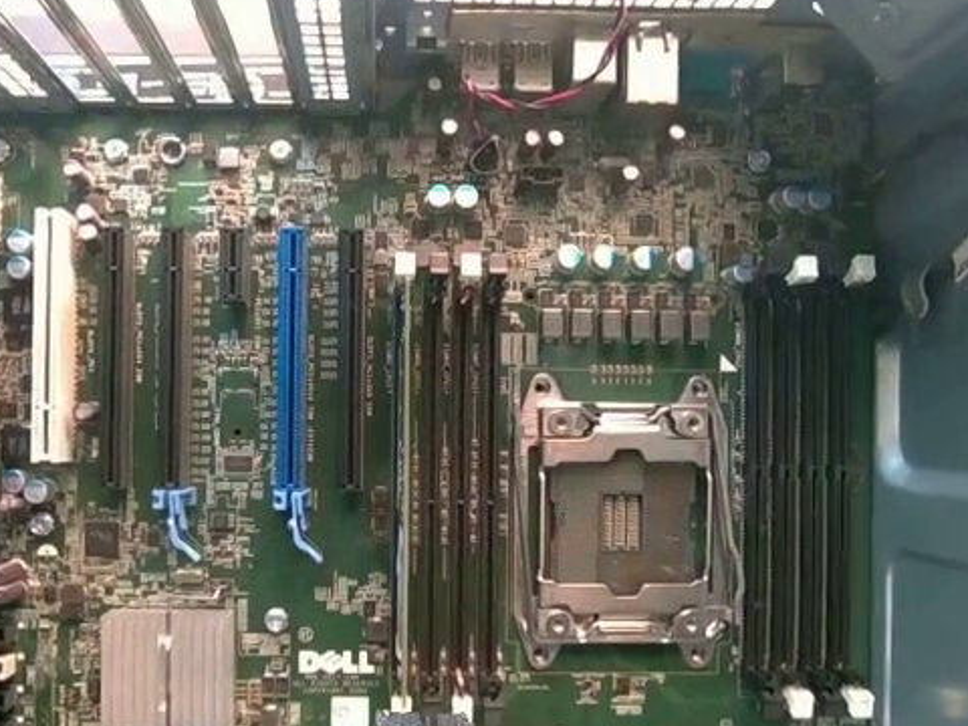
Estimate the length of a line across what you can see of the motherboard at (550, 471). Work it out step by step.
Actual size ~ 30.6 cm
Edge pixels: (4, 484), (867, 464)
Size in pixels = sqrt((867 - 4)**2 + (484 - 464)**2) = 863 px
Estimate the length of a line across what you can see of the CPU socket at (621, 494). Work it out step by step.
Actual size ~ 8.4 cm
Edge pixels: (621, 404), (621, 642)
Size in pixels = 642 - 404 = 238 px
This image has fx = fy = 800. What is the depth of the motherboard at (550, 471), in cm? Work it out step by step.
Distance from the camera = focal length * actual size / size in pixels = 800 * 30.6 / 863 = 28.4 cm
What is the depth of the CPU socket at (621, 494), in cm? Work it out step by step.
Distance from the camera = focal length * actual size / size in pixels = 800 * 8.4 / 238 = 28.2 cm
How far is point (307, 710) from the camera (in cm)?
28.2
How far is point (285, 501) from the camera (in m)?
0.269
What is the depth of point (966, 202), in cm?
24.1
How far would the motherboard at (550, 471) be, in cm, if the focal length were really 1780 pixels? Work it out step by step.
Distance from the camera = focal length * actual size / size in pixels = 1780 * 30.6 / 863 = 63.1 cm
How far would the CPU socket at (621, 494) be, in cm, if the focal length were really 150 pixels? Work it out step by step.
Distance from the camera = focal length * actual size / size in pixels = 150 * 8.4 / 238 = 5.3 cm
